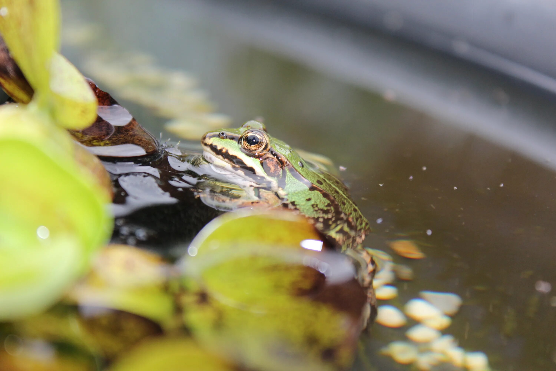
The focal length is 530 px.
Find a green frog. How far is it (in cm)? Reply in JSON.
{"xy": [284, 187], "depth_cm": 15.1}
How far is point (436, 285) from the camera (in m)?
0.12
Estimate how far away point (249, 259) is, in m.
0.08
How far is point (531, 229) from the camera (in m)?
0.14
